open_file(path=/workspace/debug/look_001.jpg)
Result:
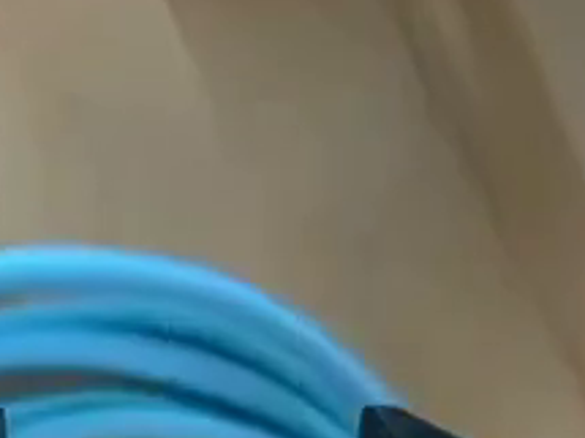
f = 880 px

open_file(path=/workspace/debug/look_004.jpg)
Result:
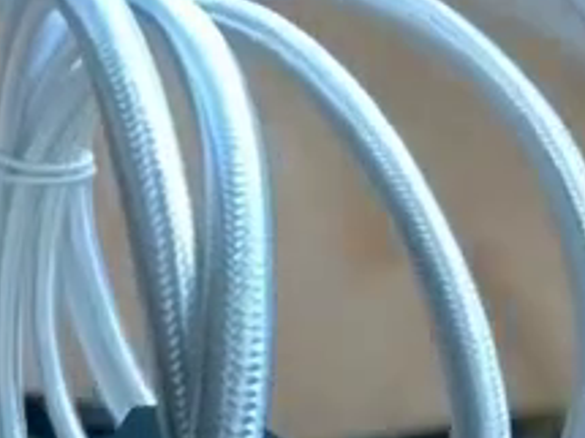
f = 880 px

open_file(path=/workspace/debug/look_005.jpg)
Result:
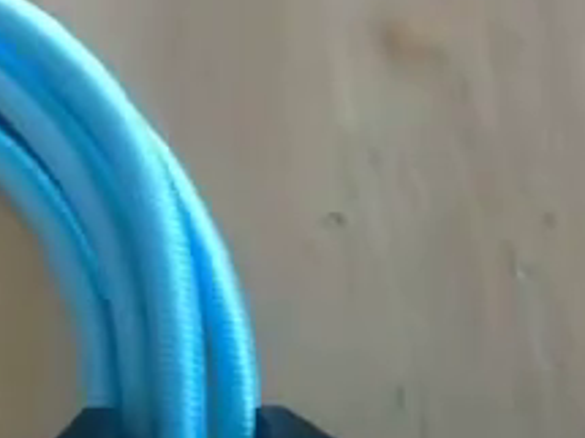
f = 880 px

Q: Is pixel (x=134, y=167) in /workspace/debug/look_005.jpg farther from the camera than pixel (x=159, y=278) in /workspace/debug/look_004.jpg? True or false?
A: True
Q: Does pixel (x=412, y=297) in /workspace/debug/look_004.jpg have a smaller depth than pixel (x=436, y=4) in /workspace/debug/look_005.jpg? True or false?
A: False
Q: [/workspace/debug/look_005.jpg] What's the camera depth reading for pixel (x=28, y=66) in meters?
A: About 0.119m
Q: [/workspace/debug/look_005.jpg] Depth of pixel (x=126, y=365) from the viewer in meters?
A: About 0.108m
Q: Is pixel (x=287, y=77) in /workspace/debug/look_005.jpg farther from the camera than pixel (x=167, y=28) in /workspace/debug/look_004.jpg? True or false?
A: True
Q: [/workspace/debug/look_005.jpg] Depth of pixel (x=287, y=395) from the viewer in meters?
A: About 0.117m
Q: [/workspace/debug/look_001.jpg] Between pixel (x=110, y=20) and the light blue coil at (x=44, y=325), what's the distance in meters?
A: About 0.054m
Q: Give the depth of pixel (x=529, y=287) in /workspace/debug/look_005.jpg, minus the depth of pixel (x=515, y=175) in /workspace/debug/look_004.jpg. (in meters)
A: -0.162m
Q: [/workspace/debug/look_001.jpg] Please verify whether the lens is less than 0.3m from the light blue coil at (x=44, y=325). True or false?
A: True
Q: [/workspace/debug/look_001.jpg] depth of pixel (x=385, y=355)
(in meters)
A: About 0.155m
